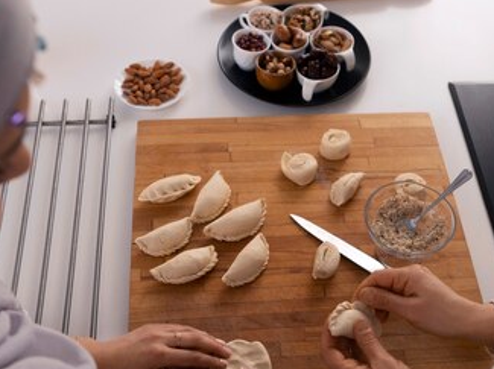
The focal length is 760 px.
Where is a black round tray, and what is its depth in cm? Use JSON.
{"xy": [295, 85], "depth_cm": 127.5}
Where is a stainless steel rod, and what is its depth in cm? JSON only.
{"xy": [99, 228], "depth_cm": 112.0}
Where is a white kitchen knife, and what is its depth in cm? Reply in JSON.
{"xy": [339, 245], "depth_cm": 111.1}
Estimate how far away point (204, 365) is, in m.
0.99
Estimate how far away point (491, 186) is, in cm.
121.1
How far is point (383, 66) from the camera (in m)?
1.35
